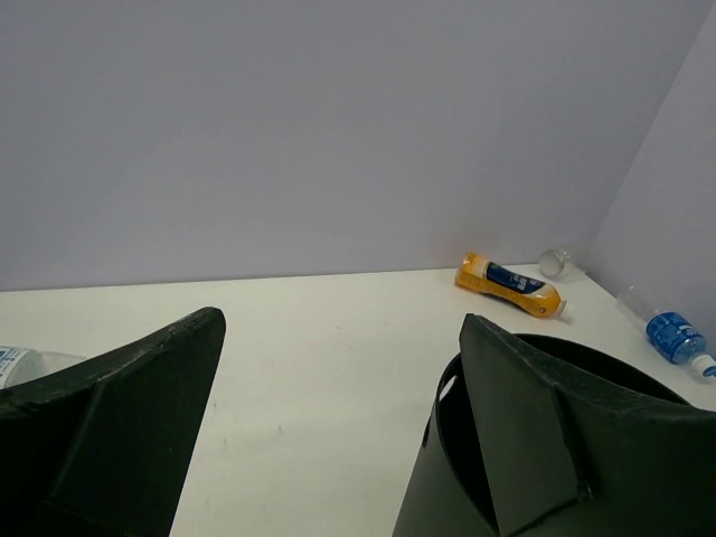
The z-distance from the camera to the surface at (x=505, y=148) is 77.5cm.
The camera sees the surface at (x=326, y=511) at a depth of 44.2cm.
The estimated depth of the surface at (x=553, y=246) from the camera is 95.7cm.
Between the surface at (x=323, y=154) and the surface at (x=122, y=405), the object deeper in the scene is the surface at (x=323, y=154).
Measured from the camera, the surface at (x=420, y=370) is 63.5cm away.
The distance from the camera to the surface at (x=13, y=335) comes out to 56.7cm.
